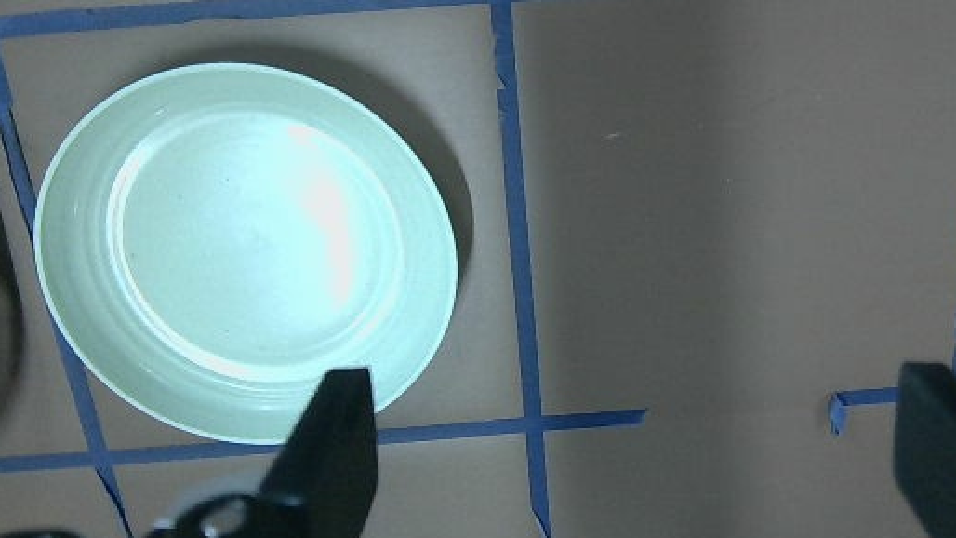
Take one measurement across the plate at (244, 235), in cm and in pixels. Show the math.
Real size ≈ 19.4 cm
Edges: (52, 312), (434, 187)
Size in pixels = √((434 − 52)² + (312 − 187)²) = 402 px
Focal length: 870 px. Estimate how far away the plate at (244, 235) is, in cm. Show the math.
Distance = focal length × real size ÷ size in pixels = 870 × 19.4 ÷ 402 = 42.0 cm
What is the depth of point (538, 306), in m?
0.46
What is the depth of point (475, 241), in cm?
44.1
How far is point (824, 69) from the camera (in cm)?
42.1
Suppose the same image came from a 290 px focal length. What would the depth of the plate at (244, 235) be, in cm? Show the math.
Distance = focal length × real size ÷ size in pixels = 290 × 19.4 ÷ 402 = 14.0 cm
